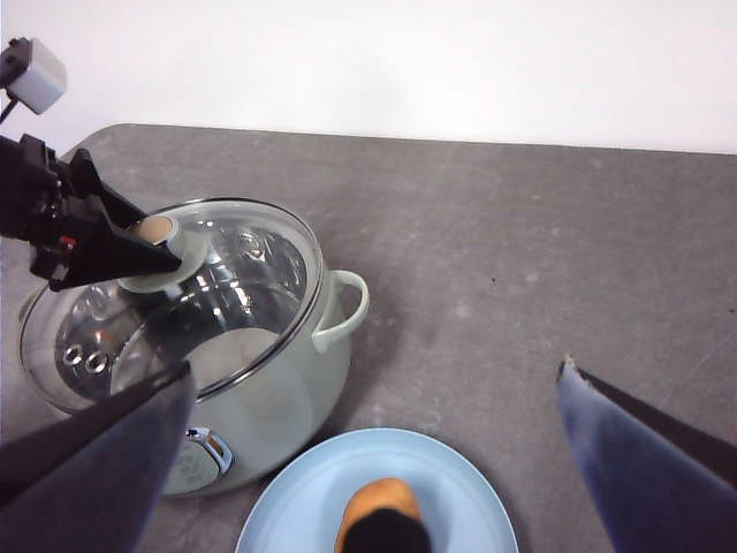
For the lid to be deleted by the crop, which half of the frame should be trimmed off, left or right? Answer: left
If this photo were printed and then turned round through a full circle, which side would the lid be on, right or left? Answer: left
